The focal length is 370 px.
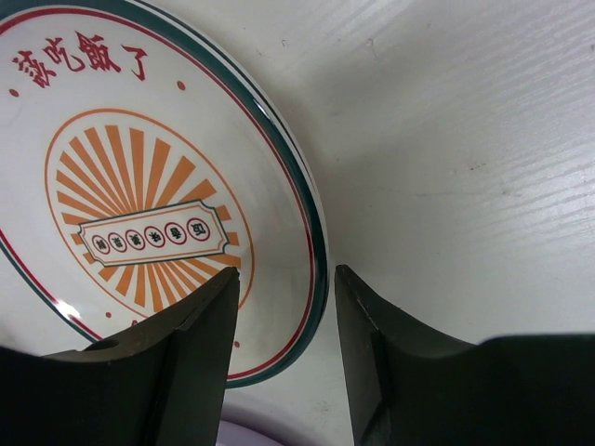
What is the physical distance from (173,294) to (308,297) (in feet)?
0.236

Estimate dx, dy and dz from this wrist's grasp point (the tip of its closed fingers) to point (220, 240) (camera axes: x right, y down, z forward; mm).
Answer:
(-27, -13, 0)

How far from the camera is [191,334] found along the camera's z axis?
0.087 meters

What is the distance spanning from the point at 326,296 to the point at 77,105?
123 mm

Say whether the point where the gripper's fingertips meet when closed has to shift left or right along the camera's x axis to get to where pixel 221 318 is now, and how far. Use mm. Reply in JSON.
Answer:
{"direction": "left", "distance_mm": 20}

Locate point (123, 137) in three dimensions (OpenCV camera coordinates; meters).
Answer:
(-0.067, -0.033, 0.139)

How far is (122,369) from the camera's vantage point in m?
0.054

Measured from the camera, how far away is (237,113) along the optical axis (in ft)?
0.385

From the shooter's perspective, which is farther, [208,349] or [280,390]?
[280,390]

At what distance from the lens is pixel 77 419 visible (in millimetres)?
49

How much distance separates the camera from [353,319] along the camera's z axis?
0.329 feet

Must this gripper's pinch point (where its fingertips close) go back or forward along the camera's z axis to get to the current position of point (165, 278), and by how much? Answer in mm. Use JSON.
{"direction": "forward", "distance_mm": 23}

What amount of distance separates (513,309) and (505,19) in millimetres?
101

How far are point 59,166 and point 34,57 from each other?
45mm

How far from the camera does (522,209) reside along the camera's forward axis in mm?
122

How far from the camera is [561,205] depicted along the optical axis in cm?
11.8

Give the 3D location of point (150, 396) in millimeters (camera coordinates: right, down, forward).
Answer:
(-26, 30, 64)

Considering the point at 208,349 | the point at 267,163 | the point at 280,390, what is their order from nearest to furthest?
the point at 208,349 → the point at 267,163 → the point at 280,390

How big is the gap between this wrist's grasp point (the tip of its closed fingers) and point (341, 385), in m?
0.083

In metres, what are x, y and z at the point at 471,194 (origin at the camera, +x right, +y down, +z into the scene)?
(0.059, -0.011, 0.125)

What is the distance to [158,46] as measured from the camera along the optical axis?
11.1 centimetres

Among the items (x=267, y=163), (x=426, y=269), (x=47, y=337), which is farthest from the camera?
(x=47, y=337)

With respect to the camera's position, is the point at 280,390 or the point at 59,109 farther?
the point at 280,390

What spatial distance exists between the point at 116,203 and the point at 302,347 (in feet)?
0.334

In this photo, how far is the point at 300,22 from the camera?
116 mm

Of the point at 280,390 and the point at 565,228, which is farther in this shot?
the point at 280,390
